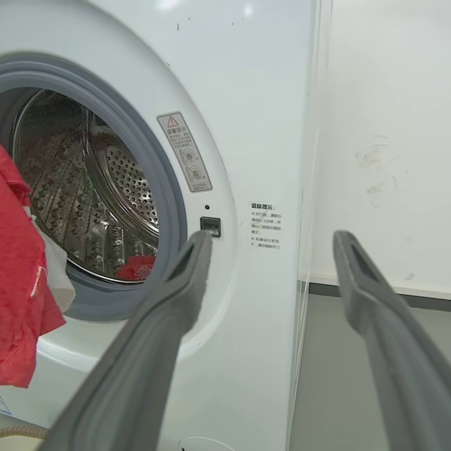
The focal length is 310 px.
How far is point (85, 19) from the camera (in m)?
0.278
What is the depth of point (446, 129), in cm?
77.1
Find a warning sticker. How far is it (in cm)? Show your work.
Location: (184, 154)
Edges: (168, 114), (203, 190)
Size in the image = √((203 − 168)² + (190 − 114)²) = 84 px
Physical size ≈ 8.2 cm
Depth = focal length × physical size ÷ size in the image = 310 × 8.2 ÷ 84 = 30.3 cm
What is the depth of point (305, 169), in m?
0.290
